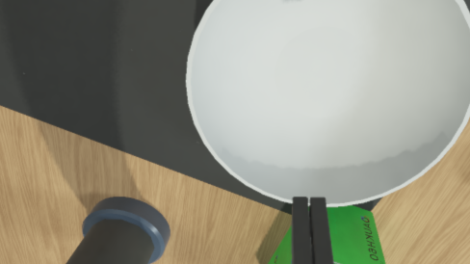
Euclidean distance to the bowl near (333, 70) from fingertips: 15 centimetres
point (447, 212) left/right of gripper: Right
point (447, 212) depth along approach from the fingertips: 13 centimetres
